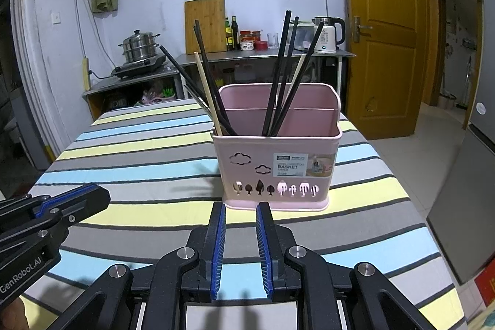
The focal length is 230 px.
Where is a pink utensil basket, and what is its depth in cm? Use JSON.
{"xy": [277, 163], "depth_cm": 24.8}
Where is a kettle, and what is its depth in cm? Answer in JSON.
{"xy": [328, 34], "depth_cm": 112.3}
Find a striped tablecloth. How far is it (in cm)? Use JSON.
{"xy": [138, 163], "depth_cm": 41.1}
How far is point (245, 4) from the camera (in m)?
1.40
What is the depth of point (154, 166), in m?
0.40
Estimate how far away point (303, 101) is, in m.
0.29
